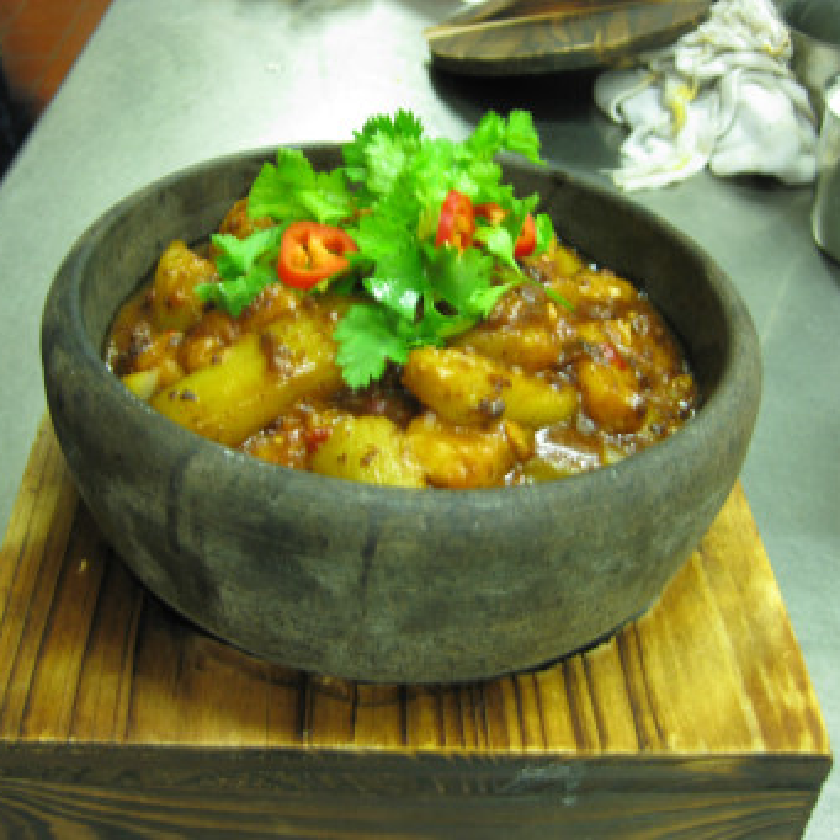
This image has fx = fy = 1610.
**Depth to the cilantro sprig at pixel (395, 232), please. In cm, please. Round it. Digits only.**
41

**The wooden block stand is how far from the camera in cm? Round it. Digits only.**
41

**distance camera the diced potato piece at pixel (254, 380)
In cm, please. Round it. Digits only.**
41

